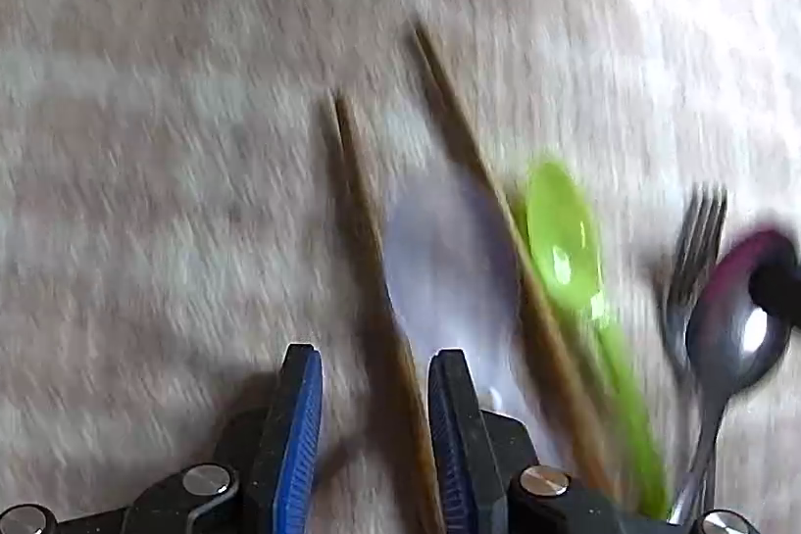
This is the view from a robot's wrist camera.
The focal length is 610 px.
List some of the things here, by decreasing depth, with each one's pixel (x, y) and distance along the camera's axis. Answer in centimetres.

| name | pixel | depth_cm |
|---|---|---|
| metal fork | [697, 250] | 17.2 |
| green plastic spoon | [563, 238] | 15.3 |
| wooden chopstick | [560, 371] | 14.8 |
| clear plastic spoon | [451, 267] | 14.6 |

